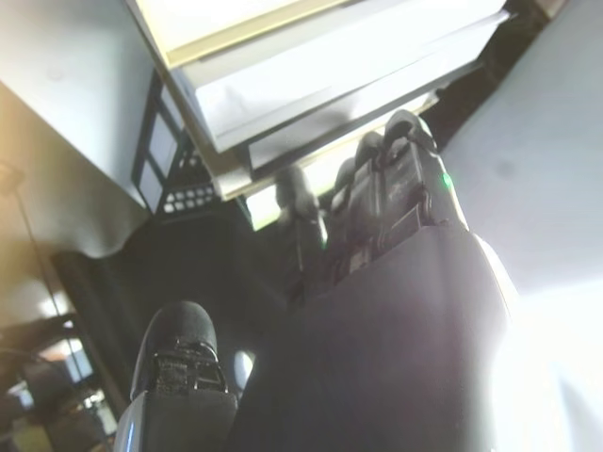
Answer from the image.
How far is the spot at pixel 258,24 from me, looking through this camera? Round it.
9 centimeters

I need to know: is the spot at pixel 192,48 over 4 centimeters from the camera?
yes

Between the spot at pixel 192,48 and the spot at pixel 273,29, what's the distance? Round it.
2 centimeters

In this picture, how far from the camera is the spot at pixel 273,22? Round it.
9 centimeters

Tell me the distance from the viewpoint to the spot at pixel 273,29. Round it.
9 centimeters

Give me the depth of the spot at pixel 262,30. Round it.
9 centimeters

